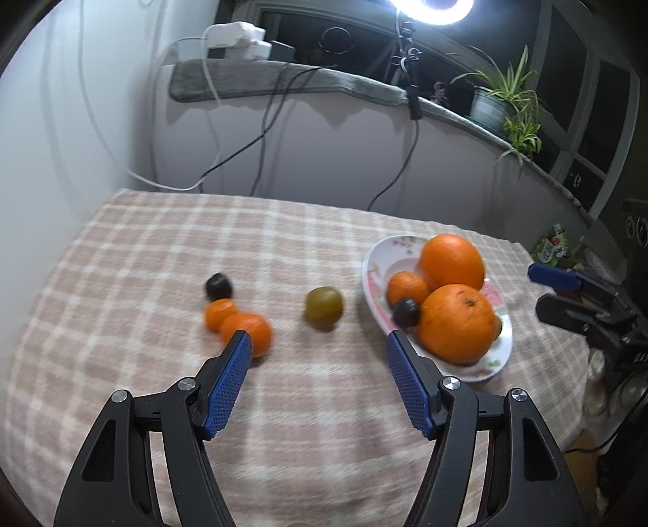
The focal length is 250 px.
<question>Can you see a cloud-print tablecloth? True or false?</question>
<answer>False</answer>
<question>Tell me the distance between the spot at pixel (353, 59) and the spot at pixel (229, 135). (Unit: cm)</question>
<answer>32.7 centimetres</answer>
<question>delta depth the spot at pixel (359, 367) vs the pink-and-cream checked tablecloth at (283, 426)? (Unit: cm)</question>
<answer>4.5 centimetres</answer>
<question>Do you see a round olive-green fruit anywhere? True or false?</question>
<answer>True</answer>
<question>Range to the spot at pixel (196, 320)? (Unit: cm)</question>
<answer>18.2 centimetres</answer>
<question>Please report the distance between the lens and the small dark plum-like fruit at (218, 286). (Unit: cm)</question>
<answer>19.3 centimetres</answer>
